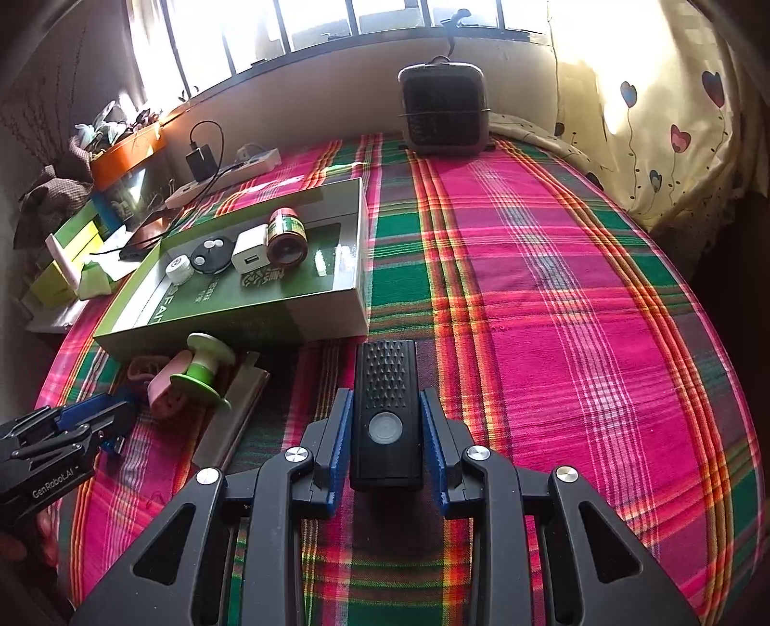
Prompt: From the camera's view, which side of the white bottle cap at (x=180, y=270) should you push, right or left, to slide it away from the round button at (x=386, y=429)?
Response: right

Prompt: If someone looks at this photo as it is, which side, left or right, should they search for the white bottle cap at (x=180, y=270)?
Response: left

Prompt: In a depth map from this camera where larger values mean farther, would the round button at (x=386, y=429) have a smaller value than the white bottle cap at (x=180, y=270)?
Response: yes

